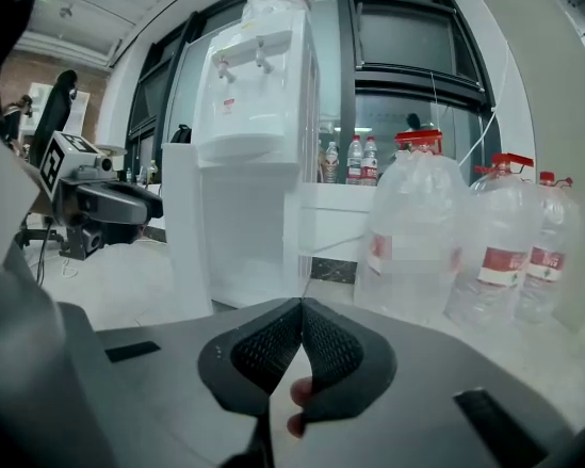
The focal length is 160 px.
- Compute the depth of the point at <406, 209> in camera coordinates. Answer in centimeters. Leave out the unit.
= 28.9
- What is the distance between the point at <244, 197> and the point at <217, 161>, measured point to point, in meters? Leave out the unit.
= 0.112
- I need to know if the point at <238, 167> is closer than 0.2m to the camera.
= no
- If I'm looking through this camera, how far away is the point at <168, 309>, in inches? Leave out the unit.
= 16.8
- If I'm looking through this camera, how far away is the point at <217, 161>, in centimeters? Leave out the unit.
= 33.6
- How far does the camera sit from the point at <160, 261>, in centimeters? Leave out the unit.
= 70.6
